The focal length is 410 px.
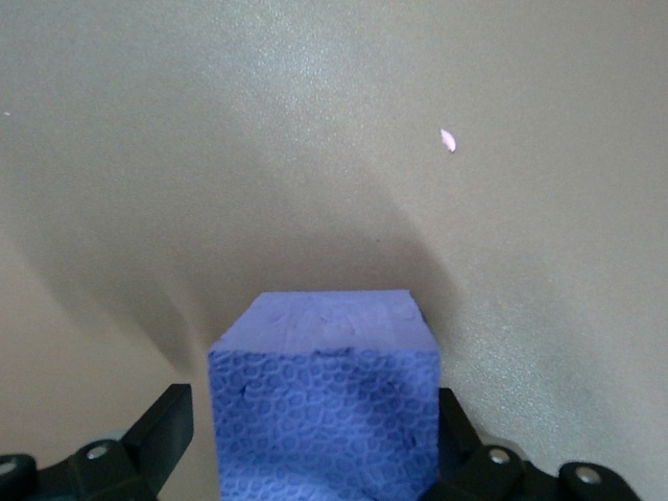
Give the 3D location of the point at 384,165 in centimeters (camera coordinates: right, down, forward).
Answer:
(1.8, -3.4, 15.2)

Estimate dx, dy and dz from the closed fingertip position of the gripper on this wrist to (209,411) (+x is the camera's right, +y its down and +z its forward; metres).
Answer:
(-0.045, 0.005, 0.009)

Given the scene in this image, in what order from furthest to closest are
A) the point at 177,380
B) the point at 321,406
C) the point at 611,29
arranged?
the point at 177,380 → the point at 611,29 → the point at 321,406

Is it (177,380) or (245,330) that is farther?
(177,380)

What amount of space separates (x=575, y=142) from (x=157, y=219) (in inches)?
6.38

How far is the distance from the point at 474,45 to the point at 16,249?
7.83 inches

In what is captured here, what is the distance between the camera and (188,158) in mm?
157

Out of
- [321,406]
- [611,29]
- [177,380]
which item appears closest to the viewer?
[321,406]

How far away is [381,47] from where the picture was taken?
145mm

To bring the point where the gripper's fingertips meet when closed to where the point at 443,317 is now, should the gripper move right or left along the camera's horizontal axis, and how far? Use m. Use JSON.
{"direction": "right", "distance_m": 0.052}

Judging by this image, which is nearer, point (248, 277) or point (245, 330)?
point (245, 330)

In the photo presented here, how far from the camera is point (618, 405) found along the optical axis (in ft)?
0.528

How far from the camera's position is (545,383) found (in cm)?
16.1

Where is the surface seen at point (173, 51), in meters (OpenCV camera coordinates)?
(-0.061, -0.076, 0.151)

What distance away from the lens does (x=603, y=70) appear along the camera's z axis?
0.464 ft

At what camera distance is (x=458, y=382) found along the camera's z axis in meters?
0.164

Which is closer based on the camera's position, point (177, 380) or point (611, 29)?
point (611, 29)

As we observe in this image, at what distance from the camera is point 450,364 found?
163 mm

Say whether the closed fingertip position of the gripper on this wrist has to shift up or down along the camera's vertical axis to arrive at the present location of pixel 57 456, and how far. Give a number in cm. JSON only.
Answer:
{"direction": "down", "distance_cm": 3.0}

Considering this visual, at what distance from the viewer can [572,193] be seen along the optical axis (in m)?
0.149

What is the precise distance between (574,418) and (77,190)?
0.726ft

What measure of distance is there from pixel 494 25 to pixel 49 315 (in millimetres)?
210

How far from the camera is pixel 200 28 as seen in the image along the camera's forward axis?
0.488 ft

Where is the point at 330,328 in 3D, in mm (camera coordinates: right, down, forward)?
(-2, 21, 118)

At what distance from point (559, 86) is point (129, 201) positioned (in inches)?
6.62

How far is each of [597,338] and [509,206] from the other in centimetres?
6.3

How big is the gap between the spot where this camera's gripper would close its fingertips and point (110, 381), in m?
0.089
